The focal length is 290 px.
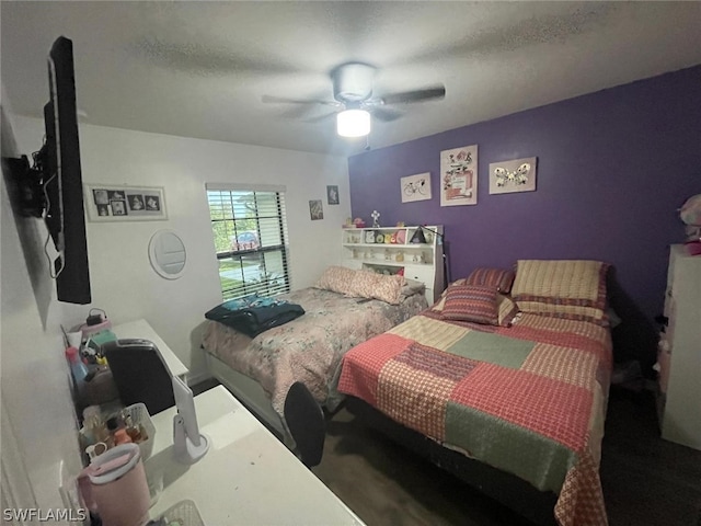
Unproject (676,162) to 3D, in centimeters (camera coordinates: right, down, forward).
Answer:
(224, -69, 198)

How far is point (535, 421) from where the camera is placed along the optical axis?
1.24 m

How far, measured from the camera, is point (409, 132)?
2.95 meters

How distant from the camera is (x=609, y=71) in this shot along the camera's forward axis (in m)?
1.84

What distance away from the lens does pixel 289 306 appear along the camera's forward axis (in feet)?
8.48

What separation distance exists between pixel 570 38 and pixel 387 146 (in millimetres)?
2208

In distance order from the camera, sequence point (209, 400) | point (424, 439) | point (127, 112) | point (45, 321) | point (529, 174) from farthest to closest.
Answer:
point (529, 174) → point (127, 112) → point (424, 439) → point (209, 400) → point (45, 321)

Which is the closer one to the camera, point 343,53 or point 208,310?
point 343,53

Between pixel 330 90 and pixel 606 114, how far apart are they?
2.09 m

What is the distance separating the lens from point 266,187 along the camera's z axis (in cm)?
319

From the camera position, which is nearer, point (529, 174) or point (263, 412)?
point (263, 412)

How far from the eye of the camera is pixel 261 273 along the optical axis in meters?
3.37

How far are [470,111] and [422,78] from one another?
92cm

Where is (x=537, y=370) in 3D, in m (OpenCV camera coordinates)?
(1.02, 0.59, 1.57)

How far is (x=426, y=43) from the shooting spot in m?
1.39

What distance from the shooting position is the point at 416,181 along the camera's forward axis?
3.33m

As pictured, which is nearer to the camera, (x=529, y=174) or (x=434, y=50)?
(x=434, y=50)

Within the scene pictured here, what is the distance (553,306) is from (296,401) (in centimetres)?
215

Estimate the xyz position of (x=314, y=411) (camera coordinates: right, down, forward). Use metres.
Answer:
(-0.14, 0.59, 1.14)

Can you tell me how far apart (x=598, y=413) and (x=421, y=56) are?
1938 mm

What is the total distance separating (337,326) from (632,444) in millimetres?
2007

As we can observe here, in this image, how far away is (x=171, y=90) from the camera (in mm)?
1721

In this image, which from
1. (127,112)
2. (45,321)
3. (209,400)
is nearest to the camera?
(45,321)
